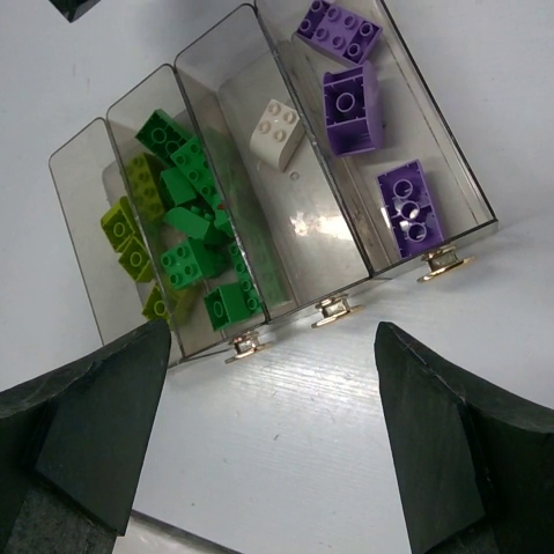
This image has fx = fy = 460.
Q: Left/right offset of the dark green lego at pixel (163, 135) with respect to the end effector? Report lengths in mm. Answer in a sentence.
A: The lateral shift required before the jaws line up with the dark green lego at pixel (163, 135) is 108 mm left.
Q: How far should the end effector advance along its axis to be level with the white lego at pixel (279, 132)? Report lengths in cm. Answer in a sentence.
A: In the pointing direction, the distance still to close between the jaws and the white lego at pixel (279, 132) is 23.6 cm.
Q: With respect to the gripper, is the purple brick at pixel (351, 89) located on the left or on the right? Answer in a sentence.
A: With respect to the fingers, the purple brick at pixel (351, 89) is located on the right.
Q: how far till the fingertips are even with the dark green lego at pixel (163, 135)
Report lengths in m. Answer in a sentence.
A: The axial distance from the jaws to the dark green lego at pixel (163, 135) is 0.278 m.
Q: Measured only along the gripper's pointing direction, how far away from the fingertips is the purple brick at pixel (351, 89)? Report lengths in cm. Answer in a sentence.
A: Depth-wise, along the approach, the purple brick at pixel (351, 89) lies in front of the fingers by 22.2 cm.
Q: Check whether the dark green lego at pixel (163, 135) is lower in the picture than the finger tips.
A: No.
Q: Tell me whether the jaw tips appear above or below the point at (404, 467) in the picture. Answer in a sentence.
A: In the picture, the jaw tips are above the point at (404, 467).
